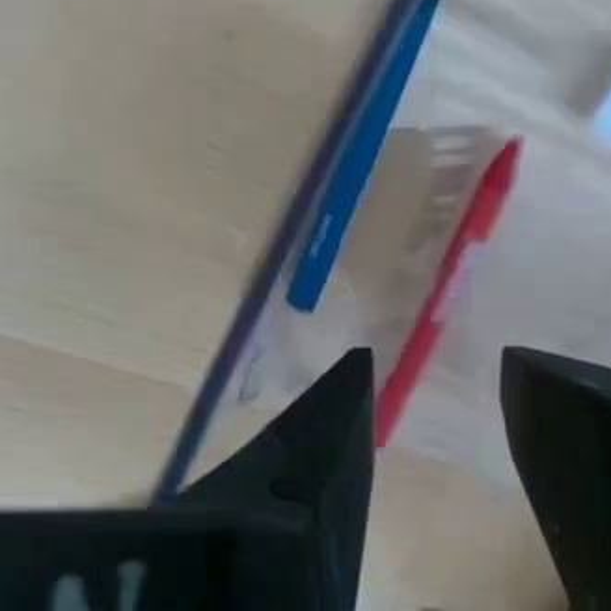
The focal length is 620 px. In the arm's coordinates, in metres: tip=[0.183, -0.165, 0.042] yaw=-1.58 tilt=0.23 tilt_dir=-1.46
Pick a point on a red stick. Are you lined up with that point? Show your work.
Red stick: at (446, 295)
Going straight down, the gripper lands at: (376, 274)
Gap right in the picture ~ 0.020 m
Gap up in the picture ~ -0.008 m
Picture right, in the arm's axes = (cos(yaw), sin(yaw)) = (cos(-1.58), sin(-1.58)) = (-0.009, -1.000)
Picture up, in the arm's axes = (-sin(yaw), cos(yaw)) = (1.000, -0.009)
Move = gap right * picture right + gap up * picture up = 0.020 * (-0.009, -1.000) + (-0.008) * (1.000, -0.009) = (-0.008, -0.020) m
Target = tip + move = (0.183, -0.165) + (-0.008, -0.020) = (0.175, -0.185) m
Distance to move = sqrt((-0.008)**2 + (-0.020)**2) = 0.022 m
Lined up (within 0.02 m)? 0.022 >= 0.02, so no
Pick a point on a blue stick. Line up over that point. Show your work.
Blue stick: at (347, 183)
Going straight down, the gripper lands at: (376, 274)
Gap right in the picture ~ -0.007 m
Gap up in the picture ~ 0.025 m
Picture right, in the arm's axes = (cos(yaw), sin(yaw)) = (cos(-1.58), sin(-1.58)) = (-0.009, -1.000)
Picture up, in the arm's axes = (-sin(yaw), cos(yaw)) = (1.000, -0.009)
Move = gap right * picture right + gap up * picture up = -0.007 * (-0.009, -1.000) + 0.025 * (1.000, -0.009) = (0.025, 0.007) m
Target = tip + move = (0.183, -0.165) + (0.025, 0.007) = (0.208, -0.158) m
Distance to move = sqrt(0.025**2 + 0.007**2) = 0.026 m
Already lined up (within 0.02 m)? 0.026 >= 0.02, so no
